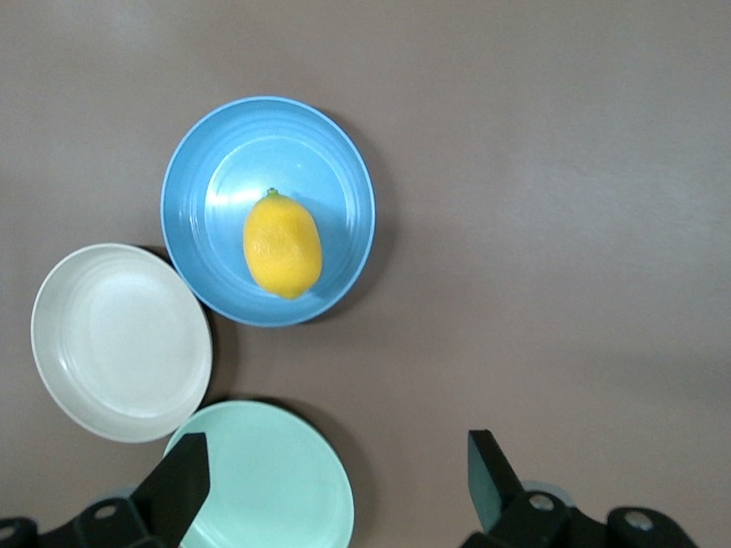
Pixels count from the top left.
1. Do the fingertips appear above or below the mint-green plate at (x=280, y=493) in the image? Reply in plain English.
The fingertips appear above the mint-green plate at (x=280, y=493) in the image.
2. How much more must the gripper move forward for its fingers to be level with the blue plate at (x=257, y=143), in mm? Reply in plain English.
Along the gripper's pointing direction, the blue plate at (x=257, y=143) lies ahead of the fingertips by 251 mm.
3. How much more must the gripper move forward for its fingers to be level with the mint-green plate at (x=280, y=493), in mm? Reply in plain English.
Along the gripper's pointing direction, the mint-green plate at (x=280, y=493) lies ahead of the fingertips by 251 mm.
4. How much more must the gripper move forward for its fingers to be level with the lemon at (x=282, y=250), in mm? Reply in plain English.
Along the gripper's pointing direction, the lemon at (x=282, y=250) lies ahead of the fingertips by 188 mm.
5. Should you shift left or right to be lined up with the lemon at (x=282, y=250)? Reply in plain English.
From the hand's current position, the lemon at (x=282, y=250) is to the left.
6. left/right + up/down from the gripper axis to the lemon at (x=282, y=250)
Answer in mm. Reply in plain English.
The alignment correction needed for the lemon at (x=282, y=250) in the gripper frame is 54 mm to the left and 58 mm up.
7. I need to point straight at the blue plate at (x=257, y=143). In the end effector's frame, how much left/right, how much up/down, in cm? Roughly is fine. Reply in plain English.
The sideways and vertical offset from the gripper's axis to the blue plate at (x=257, y=143) is 9 cm to the left and 15 cm up.
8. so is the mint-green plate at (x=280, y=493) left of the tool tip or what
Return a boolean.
true
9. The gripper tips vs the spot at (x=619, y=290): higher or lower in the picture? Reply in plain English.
The gripper tips are lower in the picture.
